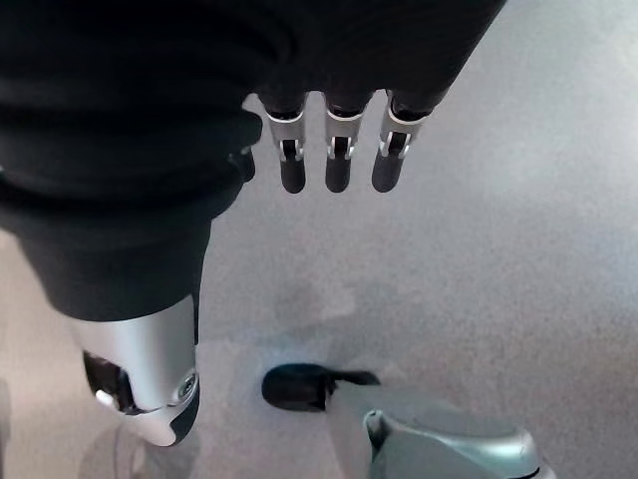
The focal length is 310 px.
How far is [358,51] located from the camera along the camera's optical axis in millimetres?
76

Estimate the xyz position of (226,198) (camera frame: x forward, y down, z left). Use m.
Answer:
(0.082, -0.015, 0.020)

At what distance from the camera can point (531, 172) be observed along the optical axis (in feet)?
1.893

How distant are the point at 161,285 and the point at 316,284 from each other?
1.595ft

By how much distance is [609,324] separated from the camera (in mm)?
498

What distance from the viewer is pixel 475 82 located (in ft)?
2.091

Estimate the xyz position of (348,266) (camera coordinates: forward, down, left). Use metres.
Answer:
(0.570, 0.021, -0.080)

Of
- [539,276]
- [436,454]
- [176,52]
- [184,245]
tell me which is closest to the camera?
[176,52]

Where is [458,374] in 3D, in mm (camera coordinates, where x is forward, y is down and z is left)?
(506, 192, -247)

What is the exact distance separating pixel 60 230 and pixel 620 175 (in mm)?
803

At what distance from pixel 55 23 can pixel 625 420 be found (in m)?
0.725

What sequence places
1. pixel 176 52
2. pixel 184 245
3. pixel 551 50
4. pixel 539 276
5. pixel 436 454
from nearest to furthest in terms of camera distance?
pixel 176 52 → pixel 184 245 → pixel 436 454 → pixel 539 276 → pixel 551 50

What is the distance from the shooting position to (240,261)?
597 millimetres

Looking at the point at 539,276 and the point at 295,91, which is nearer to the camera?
the point at 295,91

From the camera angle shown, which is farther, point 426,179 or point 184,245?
point 426,179

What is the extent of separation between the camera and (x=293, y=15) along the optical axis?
63mm

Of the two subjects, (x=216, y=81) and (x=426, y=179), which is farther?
(x=426, y=179)

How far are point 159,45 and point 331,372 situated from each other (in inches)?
21.02

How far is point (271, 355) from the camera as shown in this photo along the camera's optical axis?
54.8 cm

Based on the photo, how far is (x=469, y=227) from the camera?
0.563 metres

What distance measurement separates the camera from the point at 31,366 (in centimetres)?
59.1

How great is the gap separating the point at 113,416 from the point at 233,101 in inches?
26.12

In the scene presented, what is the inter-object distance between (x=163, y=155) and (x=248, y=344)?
0.529 m
